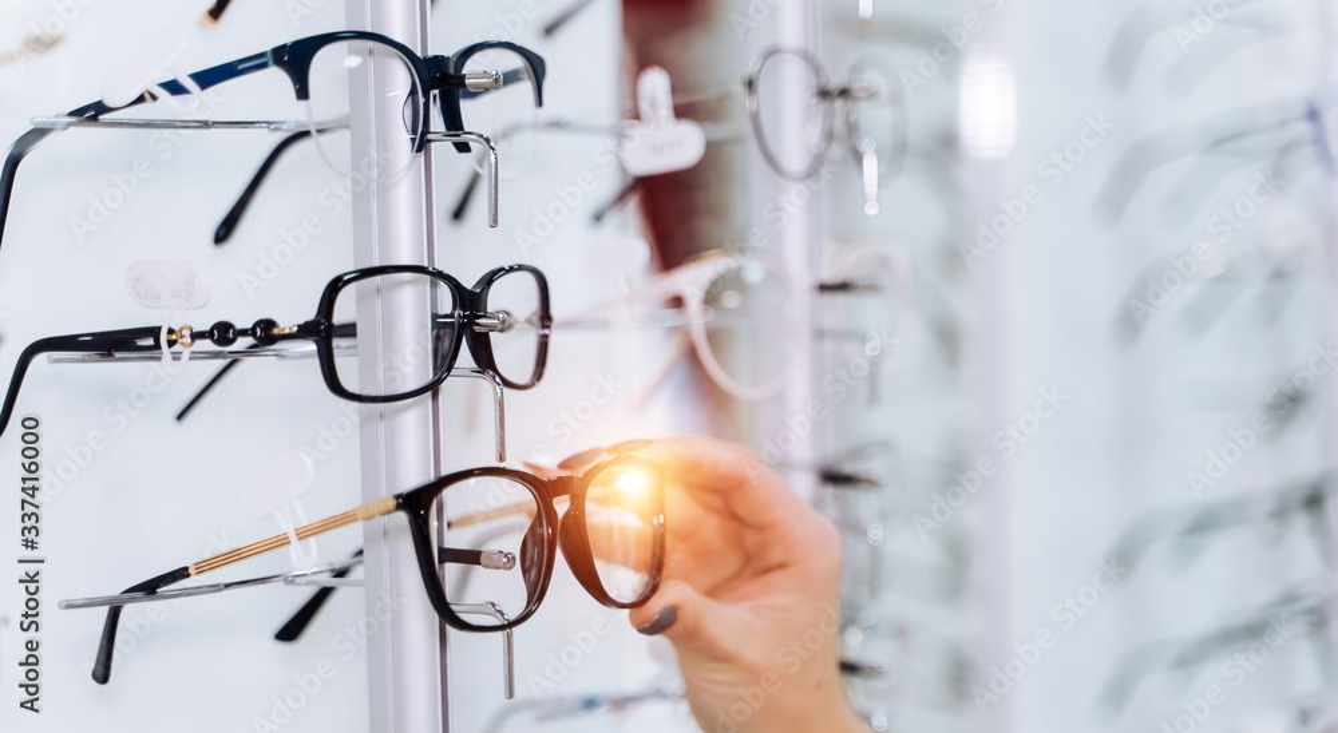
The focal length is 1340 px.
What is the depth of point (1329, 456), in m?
0.567
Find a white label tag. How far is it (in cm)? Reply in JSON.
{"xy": [658, 131], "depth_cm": 46.3}
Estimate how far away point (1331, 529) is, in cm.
57.3
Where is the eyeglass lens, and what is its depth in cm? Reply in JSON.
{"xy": [622, 529], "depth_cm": 41.0}
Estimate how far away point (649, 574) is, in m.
0.405
